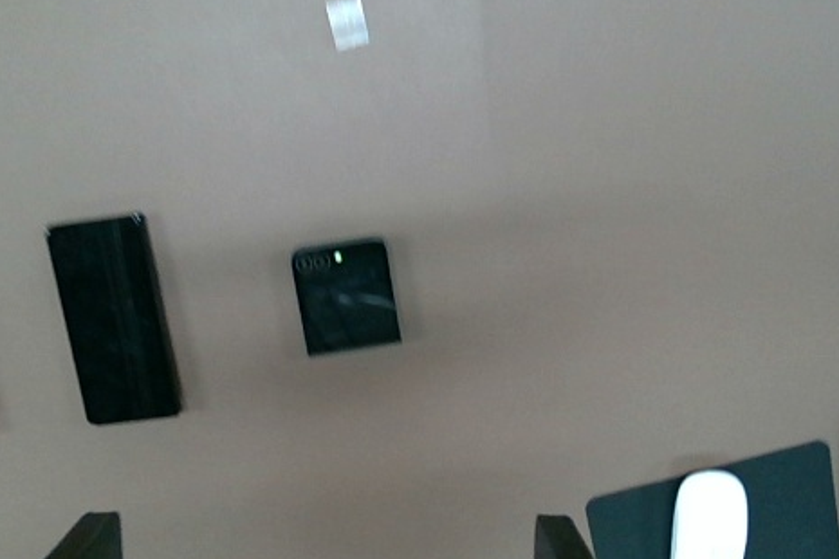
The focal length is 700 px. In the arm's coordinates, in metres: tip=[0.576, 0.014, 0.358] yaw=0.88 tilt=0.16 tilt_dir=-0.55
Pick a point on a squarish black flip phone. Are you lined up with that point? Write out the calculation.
Squarish black flip phone: pixel (343, 298)
Spot straight below the gripper: (348, 232)
Offset right in the image ≈ -0.005 m
Offset up in the image ≈ -0.048 m
Image right, in the arm's axes = (cos(yaw), sin(yaw)) = (cos(0.88), sin(0.88)) = (0.637, 0.771)
Image up, in the arm's axes = (-sin(yaw), cos(yaw)) = (-0.771, 0.637)
Move = offset right · image right + offset up · image up = -0.005 · (0.637, 0.771) + (-0.048) · (-0.771, 0.637) = (0.034, -0.034) m
Target = tip + move = (0.576, 0.014) + (0.034, -0.034) = (0.610, -0.020) m
Length of the move = √(0.034² + (-0.034)²) = 0.048 m
Lined up (within 0.02 m)? 0.048 ≥ 0.02, so no
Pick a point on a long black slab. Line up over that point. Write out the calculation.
Long black slab: pixel (116, 320)
Spot straight below the gripper: (348, 232)
Offset right in the image ≈ -0.175 m
Offset up in the image ≈ -0.060 m
Image right, in the arm's axes = (cos(yaw), sin(yaw)) = (cos(0.88), sin(0.88)) = (0.637, 0.771)
Image up, in the arm's axes = (-sin(yaw), cos(yaw)) = (-0.771, 0.637)
Move = offset right · image right + offset up · image up = -0.175 · (0.637, 0.771) + (-0.060) · (-0.771, 0.637) = (-0.065, -0.173) m
Target = tip + move = (0.576, 0.014) + (-0.065, -0.173) = (0.511, -0.159) m
Length of the move = √((-0.065)² + (-0.173)²) = 0.185 m
Already lined up (within 0.02 m)? 0.185 ≥ 0.02, so no
